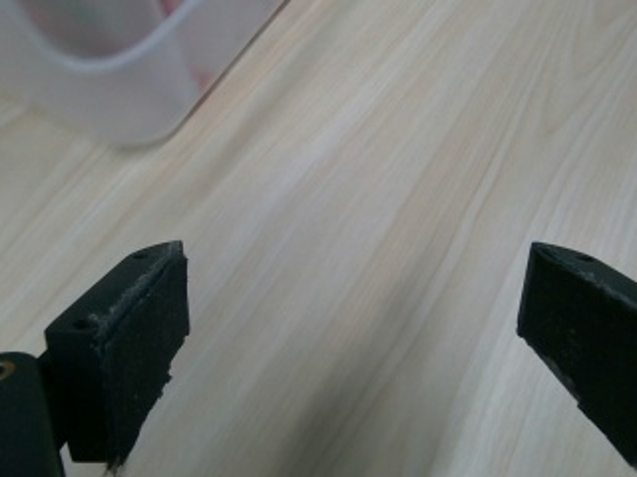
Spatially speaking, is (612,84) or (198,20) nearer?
(198,20)

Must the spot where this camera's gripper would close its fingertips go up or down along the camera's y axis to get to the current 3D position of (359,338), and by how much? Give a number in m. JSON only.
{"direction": "down", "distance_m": 0.027}

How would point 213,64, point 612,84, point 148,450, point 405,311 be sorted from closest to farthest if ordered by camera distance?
point 148,450
point 405,311
point 213,64
point 612,84

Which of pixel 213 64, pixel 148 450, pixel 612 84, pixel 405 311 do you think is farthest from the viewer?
pixel 612 84

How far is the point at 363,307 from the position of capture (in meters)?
0.15

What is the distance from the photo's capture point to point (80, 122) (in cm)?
15.9

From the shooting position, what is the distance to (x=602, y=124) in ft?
0.62

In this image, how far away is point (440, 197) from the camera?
17.2 centimetres

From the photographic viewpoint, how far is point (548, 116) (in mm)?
191

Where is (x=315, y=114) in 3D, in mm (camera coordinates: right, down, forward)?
(-1, -54, 187)

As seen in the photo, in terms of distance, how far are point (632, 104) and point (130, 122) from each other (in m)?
0.21

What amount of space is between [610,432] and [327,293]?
0.10 metres

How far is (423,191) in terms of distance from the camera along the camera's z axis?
17.3 centimetres

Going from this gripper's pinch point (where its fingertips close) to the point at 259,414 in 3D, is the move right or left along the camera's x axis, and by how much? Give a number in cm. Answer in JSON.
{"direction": "left", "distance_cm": 2.8}

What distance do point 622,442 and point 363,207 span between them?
0.372 ft

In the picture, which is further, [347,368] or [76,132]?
[76,132]

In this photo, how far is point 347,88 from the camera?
0.634ft

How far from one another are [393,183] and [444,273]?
4.1 cm

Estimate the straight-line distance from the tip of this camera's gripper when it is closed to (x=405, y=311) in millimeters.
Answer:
48

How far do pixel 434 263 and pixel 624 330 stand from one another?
0.09 metres

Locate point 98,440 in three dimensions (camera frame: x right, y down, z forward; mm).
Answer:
(-34, 31, 65)

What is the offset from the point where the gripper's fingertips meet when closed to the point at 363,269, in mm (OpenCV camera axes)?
(7, 4, 44)

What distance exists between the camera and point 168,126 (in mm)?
169

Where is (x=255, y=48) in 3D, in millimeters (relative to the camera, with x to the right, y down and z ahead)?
(-29, -89, 201)

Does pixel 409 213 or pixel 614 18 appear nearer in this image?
pixel 409 213

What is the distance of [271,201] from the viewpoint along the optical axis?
16.8 centimetres
